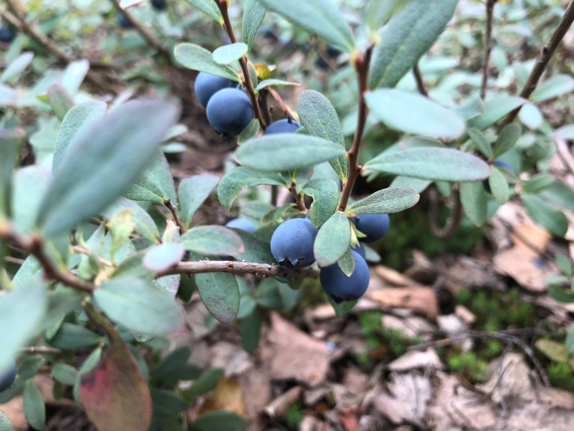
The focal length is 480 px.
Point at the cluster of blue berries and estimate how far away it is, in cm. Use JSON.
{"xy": [330, 276], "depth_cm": 11.5}
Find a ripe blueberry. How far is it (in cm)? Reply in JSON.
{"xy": [344, 282], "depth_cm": 11.3}
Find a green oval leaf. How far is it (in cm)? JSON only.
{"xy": [104, 164], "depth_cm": 6.8}
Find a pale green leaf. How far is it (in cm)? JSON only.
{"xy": [432, 165], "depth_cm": 8.9}
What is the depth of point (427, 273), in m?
0.255
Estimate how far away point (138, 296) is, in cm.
8.3
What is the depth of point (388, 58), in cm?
8.5
